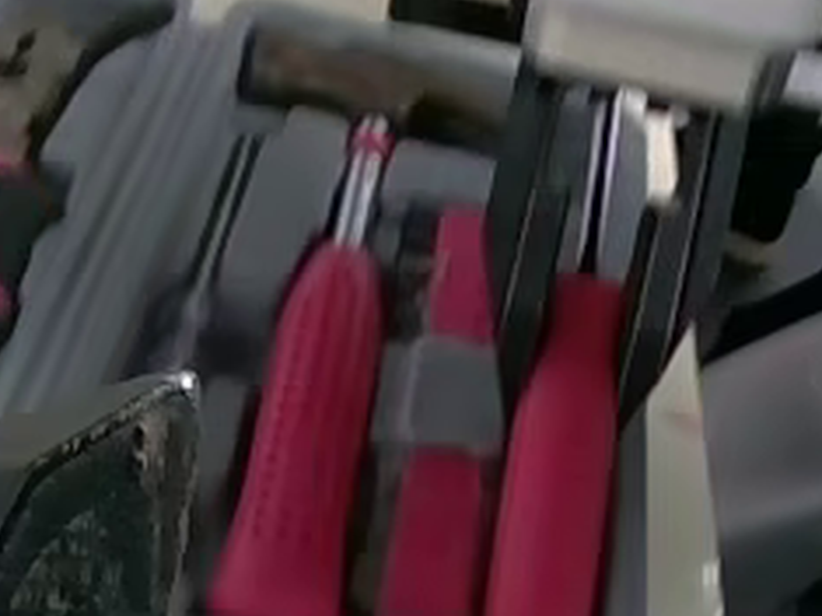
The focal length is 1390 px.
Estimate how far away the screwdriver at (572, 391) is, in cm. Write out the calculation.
Physical size ≈ 1.8 cm
Edge pixels: (527, 386), (618, 398)
Size in the image = √((618 − 527)² + (398 − 386)²) = 92 px
Distance from the camera = focal length × physical size ÷ size in the image = 1390 × 1.8 ÷ 92 = 27.2 cm
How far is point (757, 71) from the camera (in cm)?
21.6
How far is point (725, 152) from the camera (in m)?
0.26
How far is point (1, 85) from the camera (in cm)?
30.9
